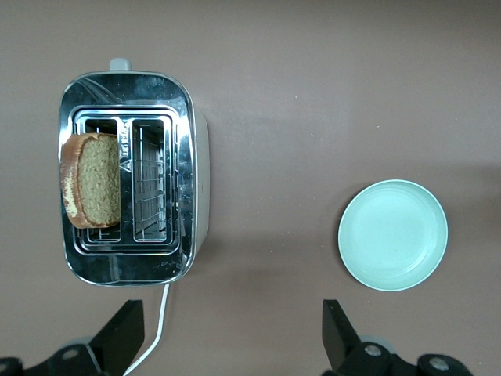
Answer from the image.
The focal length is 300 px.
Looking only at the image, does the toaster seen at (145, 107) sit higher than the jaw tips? yes
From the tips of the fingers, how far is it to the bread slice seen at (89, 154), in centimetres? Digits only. 24.2
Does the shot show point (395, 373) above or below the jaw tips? below
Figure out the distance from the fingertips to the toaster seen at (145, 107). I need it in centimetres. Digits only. 25.7
